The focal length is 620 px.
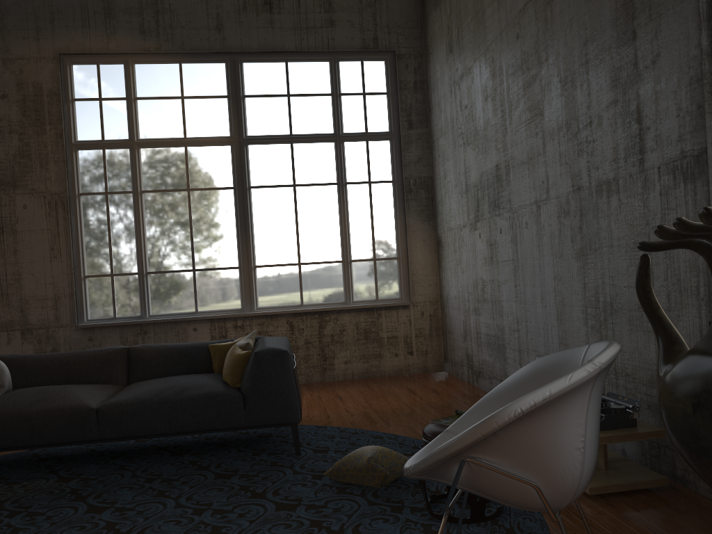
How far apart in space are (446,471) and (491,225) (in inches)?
178

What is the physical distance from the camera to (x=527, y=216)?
5.41 meters

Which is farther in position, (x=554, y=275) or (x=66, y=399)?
(x=554, y=275)

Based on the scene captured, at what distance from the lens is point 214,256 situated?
26.2ft

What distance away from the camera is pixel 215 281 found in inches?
314

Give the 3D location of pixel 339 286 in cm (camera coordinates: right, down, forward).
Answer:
(-22, -1, 821)

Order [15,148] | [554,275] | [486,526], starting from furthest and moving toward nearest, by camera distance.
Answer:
[15,148] > [554,275] > [486,526]

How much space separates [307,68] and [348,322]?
3407 millimetres

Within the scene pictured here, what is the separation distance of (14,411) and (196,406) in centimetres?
131

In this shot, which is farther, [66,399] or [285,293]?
[285,293]

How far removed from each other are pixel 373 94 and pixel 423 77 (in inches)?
28.2

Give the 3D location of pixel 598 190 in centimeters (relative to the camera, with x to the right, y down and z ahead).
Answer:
(167, -67, 424)

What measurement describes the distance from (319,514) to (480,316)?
3.81 metres

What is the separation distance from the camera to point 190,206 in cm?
792

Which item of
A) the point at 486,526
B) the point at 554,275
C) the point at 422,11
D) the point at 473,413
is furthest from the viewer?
the point at 422,11

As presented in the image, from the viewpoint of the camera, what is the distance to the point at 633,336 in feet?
12.9

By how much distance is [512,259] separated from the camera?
5.79 metres

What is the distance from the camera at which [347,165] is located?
8217mm

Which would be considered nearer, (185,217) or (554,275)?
(554,275)

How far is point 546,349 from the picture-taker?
5.20m

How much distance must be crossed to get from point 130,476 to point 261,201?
442 centimetres

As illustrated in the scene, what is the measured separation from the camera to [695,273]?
3.34 m

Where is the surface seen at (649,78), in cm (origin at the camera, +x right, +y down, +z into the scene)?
(172, -122, 362)
